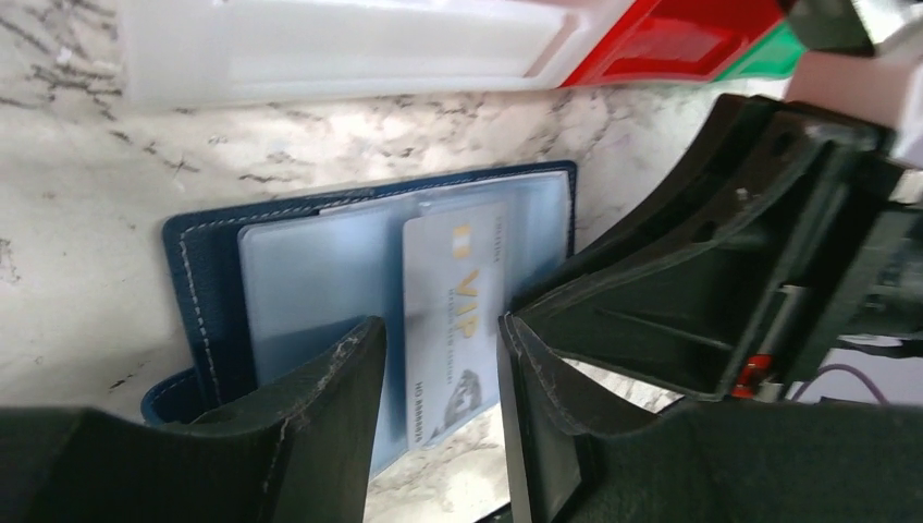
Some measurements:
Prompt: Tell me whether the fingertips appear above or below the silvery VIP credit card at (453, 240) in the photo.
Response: The fingertips appear below the silvery VIP credit card at (453, 240) in the photo.

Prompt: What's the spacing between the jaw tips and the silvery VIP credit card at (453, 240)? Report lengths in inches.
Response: The gap is 1.3 inches.

